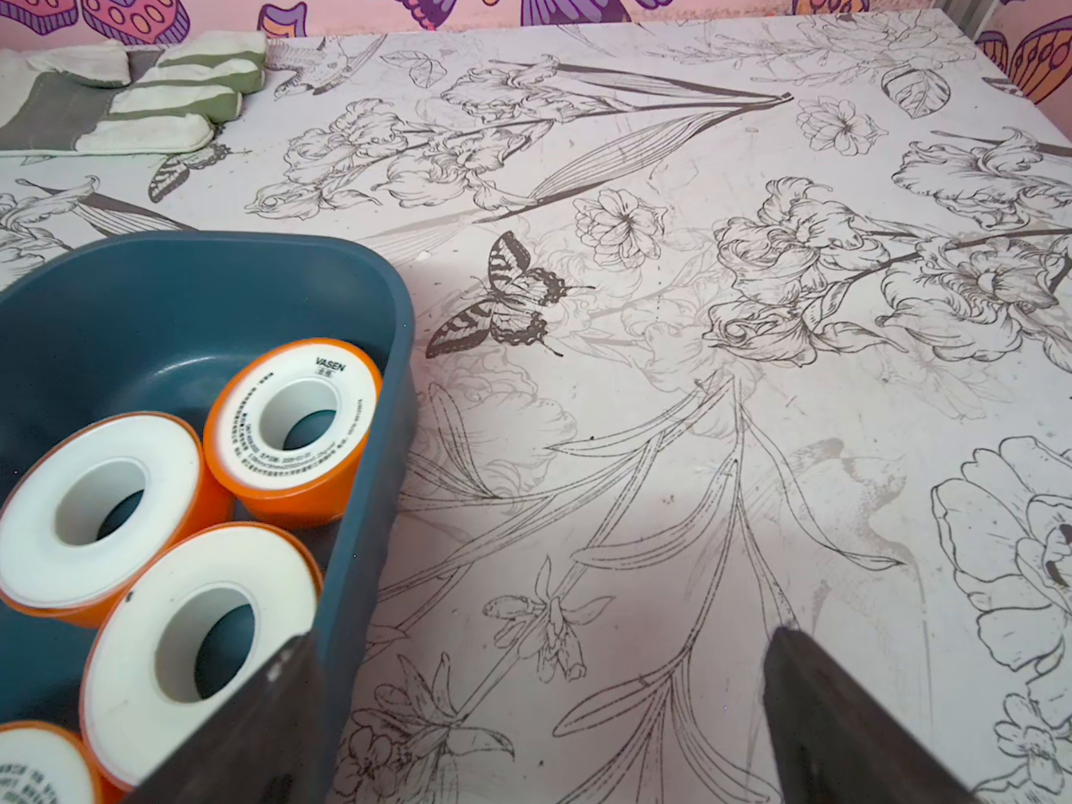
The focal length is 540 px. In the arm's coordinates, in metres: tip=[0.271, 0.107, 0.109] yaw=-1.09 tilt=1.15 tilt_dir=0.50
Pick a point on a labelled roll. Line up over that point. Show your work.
Labelled roll: pixel (59, 572)
Going straight down, the gripper lands at: (559, 741)
Offset right in the image ≈ -0.166 m
Offset up in the image ≈ 0.039 m
Image right, in the arm's axes = (cos(yaw), sin(yaw)) = (cos(-1.09), sin(-1.09)) = (0.462, -0.887)
Image up, in the arm's axes = (-sin(yaw), cos(yaw)) = (0.887, 0.462)
Move = offset right × image right + offset up × image up = -0.166 × (0.462, -0.887) + 0.039 × (0.887, 0.462) = (-0.042, 0.165) m
Target = tip + move = (0.271, 0.107) + (-0.042, 0.165) = (0.229, 0.272) m
Length of the move = √((-0.042)² + 0.165²) = 0.170 m
Already lined up (within 0.02 m)? 0.170 ≥ 0.02, so no
